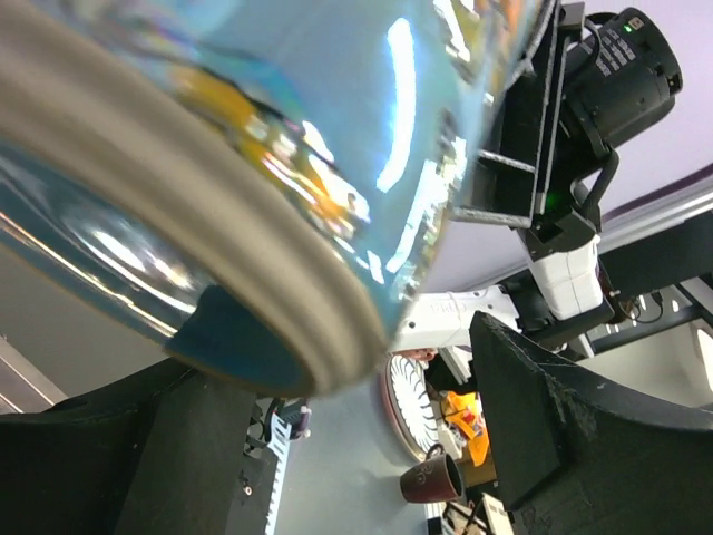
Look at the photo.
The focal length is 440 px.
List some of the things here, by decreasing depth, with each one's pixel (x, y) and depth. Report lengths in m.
1. black and white plate: [410, 409]; 0.815 m
2. brown mug: [438, 478]; 0.648 m

